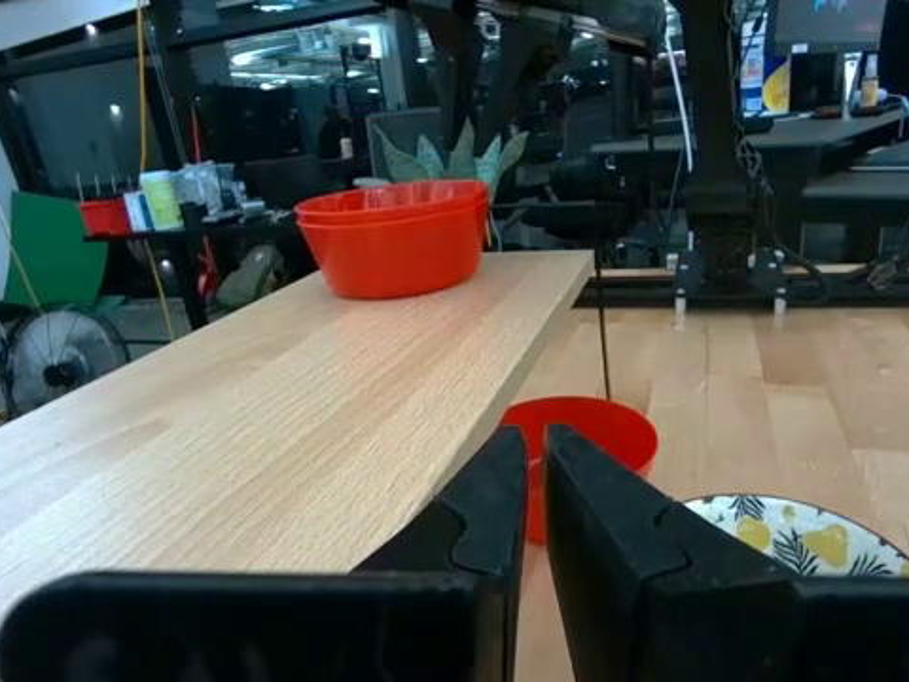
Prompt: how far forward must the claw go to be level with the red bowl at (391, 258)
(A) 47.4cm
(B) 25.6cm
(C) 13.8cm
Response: (B) 25.6cm

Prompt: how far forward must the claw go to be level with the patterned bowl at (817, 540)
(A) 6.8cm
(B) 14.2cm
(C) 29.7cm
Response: (B) 14.2cm

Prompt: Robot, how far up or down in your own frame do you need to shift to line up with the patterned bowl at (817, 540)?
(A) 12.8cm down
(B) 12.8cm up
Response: (A) 12.8cm down

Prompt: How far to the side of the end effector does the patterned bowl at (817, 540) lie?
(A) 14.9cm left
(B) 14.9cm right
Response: (B) 14.9cm right

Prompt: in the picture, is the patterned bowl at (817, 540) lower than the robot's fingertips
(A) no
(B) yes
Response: (B) yes

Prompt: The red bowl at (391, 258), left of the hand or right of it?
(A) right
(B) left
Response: (B) left

